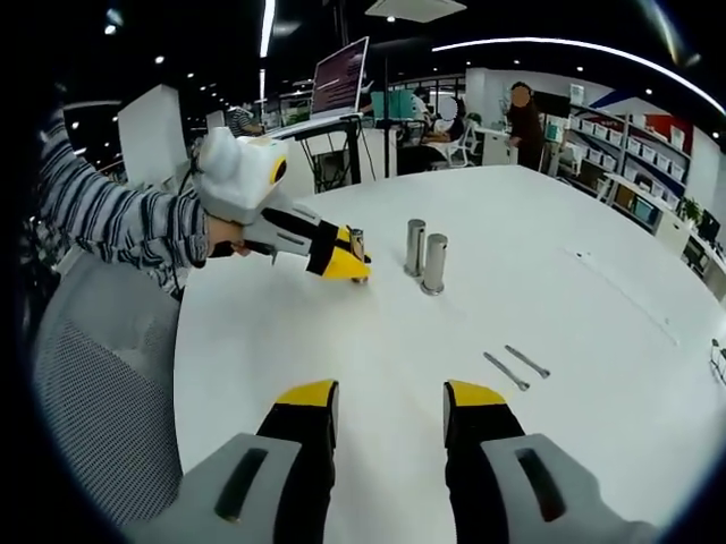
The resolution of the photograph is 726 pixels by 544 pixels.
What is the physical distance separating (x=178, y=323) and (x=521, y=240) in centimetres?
52.0

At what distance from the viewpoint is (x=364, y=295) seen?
26.0 centimetres

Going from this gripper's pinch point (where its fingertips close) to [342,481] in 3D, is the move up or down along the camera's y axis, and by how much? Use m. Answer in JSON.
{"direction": "down", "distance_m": 0.075}

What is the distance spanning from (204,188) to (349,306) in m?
0.182

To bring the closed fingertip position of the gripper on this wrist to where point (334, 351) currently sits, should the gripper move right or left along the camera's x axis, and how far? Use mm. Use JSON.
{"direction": "left", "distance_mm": 42}

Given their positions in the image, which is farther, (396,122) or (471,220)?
(396,122)

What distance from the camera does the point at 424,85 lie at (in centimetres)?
406.0

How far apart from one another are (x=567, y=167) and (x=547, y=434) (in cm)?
503.3

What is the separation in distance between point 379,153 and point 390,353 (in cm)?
202.3

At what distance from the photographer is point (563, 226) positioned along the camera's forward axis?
0.389 meters

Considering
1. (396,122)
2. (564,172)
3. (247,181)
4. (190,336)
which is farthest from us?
(564,172)

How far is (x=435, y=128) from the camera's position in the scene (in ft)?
7.030

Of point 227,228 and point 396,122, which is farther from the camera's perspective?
point 396,122

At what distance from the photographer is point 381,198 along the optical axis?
0.480 metres

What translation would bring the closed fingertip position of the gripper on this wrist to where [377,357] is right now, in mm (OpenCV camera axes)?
(-4, 7, 73)

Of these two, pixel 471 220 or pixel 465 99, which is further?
pixel 465 99

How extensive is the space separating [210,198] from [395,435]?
0.233 metres

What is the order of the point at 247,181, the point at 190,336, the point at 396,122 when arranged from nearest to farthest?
the point at 247,181 → the point at 190,336 → the point at 396,122

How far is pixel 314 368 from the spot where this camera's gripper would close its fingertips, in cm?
8.8

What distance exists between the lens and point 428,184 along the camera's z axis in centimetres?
55.5

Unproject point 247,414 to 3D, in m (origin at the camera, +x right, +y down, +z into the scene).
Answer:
(-0.106, 0.112, 0.152)

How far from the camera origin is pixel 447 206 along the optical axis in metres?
0.443

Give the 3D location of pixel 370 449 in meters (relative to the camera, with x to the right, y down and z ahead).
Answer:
(-0.005, 0.120, 0.136)

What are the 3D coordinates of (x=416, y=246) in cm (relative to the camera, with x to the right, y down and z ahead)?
(4.3, -3.4, 26.0)

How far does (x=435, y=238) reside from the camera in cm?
22.3

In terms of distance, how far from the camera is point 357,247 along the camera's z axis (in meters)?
0.238

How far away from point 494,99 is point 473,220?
6.071m
